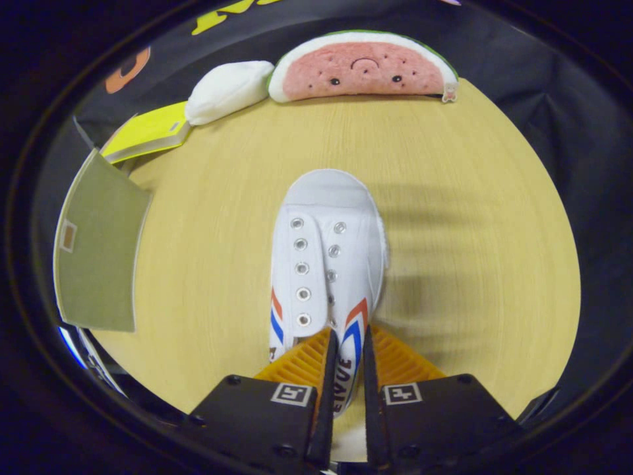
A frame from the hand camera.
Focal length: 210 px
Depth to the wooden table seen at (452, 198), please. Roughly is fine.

18 centimeters

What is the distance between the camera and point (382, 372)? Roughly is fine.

8 centimeters

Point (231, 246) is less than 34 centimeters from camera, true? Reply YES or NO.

YES

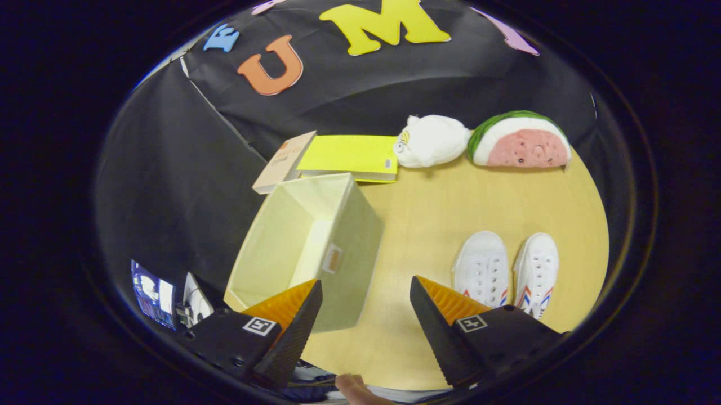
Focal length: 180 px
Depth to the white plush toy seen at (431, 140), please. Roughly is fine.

35 centimeters

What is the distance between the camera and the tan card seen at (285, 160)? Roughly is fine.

50 centimeters

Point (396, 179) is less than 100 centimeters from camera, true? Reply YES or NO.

YES

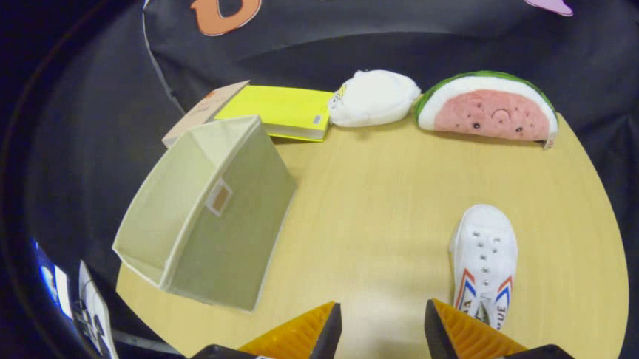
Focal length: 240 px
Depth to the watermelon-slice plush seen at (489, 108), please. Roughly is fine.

32 centimeters

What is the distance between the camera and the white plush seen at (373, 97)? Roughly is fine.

42 centimeters

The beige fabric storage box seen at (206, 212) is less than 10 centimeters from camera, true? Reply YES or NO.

NO

